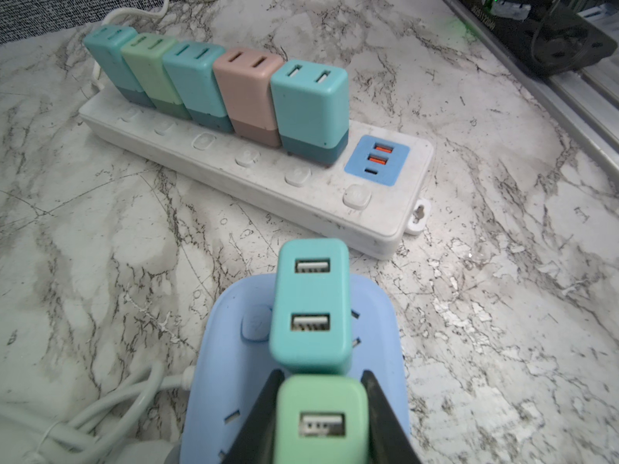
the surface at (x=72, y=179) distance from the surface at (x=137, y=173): 5.7 cm
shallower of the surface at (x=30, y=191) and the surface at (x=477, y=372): the surface at (x=477, y=372)
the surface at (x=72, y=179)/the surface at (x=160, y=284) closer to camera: the surface at (x=160, y=284)
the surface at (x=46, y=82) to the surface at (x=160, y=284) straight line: 30.3 cm
